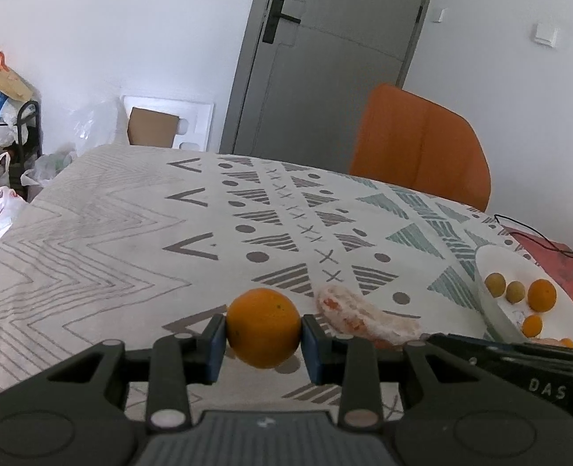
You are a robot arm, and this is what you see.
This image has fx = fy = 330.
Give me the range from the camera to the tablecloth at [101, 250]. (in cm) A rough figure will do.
22 centimetres
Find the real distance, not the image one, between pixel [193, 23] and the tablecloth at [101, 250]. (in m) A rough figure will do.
1.44 metres
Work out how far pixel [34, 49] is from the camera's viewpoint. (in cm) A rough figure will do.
107 centimetres
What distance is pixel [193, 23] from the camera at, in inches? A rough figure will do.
49 inches
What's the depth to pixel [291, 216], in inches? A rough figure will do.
13 inches
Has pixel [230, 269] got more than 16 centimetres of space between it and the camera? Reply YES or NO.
YES
